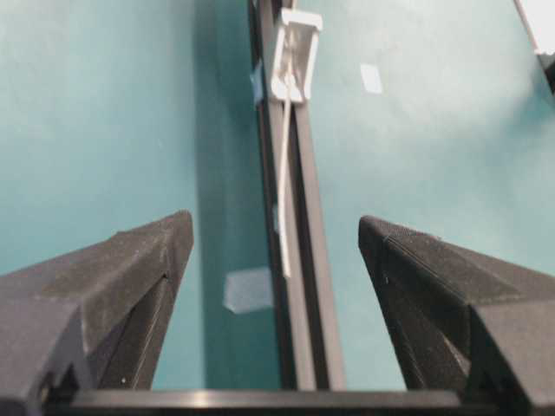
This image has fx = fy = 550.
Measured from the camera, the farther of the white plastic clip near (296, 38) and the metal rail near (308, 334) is the white plastic clip.
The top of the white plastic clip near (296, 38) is 65 mm above the tabletop.
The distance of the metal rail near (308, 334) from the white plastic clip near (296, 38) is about 133 mm.
